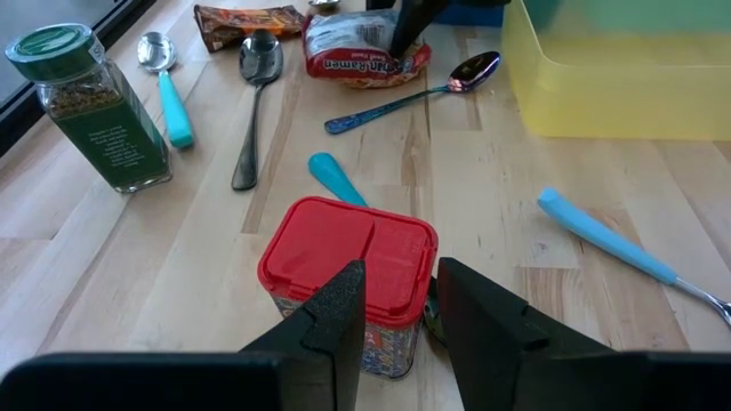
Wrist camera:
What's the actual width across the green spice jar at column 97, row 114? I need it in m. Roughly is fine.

around 0.05 m

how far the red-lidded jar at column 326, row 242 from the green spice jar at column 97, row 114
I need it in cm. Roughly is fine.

around 19 cm

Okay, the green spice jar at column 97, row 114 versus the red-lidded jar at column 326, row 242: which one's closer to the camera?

the red-lidded jar

